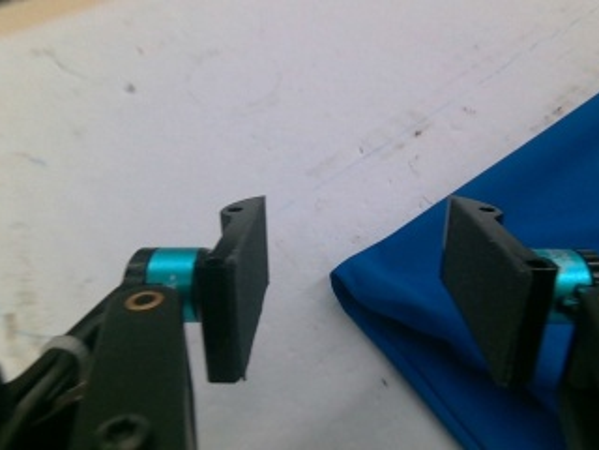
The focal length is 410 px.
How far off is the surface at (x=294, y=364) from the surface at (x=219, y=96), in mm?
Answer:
143
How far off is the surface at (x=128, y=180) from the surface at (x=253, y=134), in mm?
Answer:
61
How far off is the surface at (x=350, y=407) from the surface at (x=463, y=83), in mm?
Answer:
173
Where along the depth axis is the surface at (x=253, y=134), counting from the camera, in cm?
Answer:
19.7
